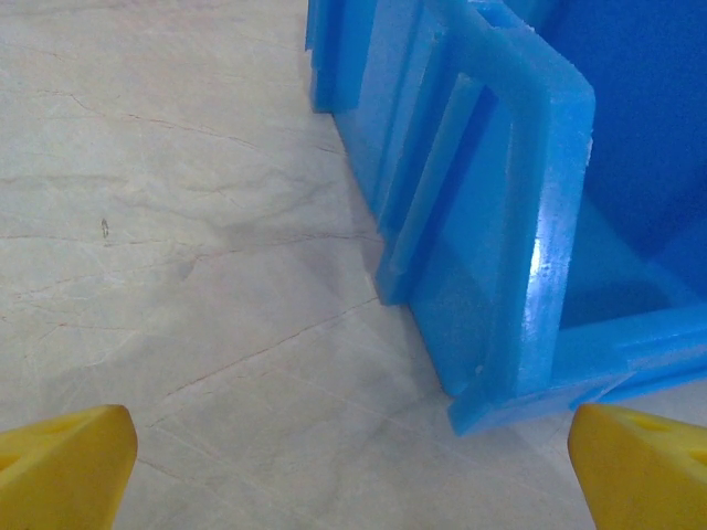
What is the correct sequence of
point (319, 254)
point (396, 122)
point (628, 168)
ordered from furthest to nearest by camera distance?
point (628, 168) > point (319, 254) > point (396, 122)

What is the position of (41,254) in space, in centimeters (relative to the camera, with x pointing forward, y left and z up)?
(16.9, 12.0, 0.5)

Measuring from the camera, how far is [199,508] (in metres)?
0.125

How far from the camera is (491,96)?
0.317 feet

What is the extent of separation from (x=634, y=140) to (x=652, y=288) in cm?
7.3

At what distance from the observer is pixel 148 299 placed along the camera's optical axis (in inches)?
6.47

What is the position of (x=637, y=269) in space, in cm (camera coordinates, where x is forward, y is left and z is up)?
(21.3, -14.4, -0.2)

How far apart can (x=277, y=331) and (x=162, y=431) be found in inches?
2.00

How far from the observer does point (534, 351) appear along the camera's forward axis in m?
0.102

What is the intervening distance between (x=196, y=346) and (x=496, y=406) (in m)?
0.103

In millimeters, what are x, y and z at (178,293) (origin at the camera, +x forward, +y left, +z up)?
(168, 66, -10)

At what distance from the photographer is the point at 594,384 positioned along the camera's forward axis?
4.66 inches

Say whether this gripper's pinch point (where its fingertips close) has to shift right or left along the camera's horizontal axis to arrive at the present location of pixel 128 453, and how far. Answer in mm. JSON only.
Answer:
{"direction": "left", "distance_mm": 48}

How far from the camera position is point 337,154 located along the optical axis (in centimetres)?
23.7

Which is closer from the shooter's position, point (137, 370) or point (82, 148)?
point (137, 370)

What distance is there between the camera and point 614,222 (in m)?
0.227

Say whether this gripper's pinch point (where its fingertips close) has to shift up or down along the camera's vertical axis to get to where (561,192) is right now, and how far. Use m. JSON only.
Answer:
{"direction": "up", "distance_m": 0.050}

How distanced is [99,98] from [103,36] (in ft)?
0.227

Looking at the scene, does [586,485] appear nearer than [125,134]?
Yes

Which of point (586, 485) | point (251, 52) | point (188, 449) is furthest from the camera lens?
point (251, 52)

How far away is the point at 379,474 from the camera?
0.139 m

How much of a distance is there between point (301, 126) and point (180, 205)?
0.290ft

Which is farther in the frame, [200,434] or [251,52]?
[251,52]

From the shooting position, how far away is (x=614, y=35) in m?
0.217

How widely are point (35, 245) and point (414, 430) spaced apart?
0.163 meters

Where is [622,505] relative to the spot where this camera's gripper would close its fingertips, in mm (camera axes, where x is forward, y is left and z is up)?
(-16, -48, -8)

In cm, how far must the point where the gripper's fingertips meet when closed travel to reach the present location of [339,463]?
5.4
